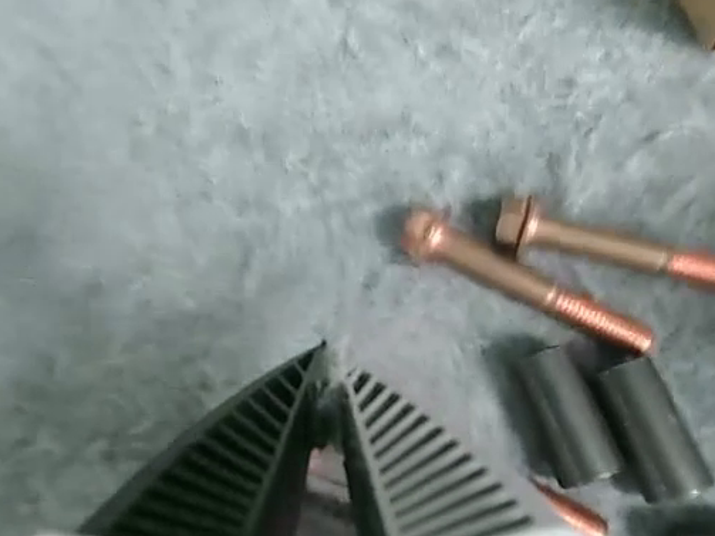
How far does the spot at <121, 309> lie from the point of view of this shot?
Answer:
Relative to the camera, the spot at <121, 309> sits at a depth of 207mm.
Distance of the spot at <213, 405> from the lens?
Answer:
In camera coordinates, the spot at <213, 405> has a depth of 192mm.
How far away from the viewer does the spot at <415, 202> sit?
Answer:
The z-distance from the camera to the spot at <415, 202> is 201mm.
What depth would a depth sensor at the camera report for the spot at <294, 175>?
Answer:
The distance from the camera to the spot at <294, 175> is 211mm.
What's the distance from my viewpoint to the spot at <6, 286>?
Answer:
From the viewpoint of this photo, the spot at <6, 286> is 217mm away.
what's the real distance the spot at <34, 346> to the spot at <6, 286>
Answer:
The real-world distance between the spot at <34, 346> and the spot at <6, 286> is approximately 25mm.
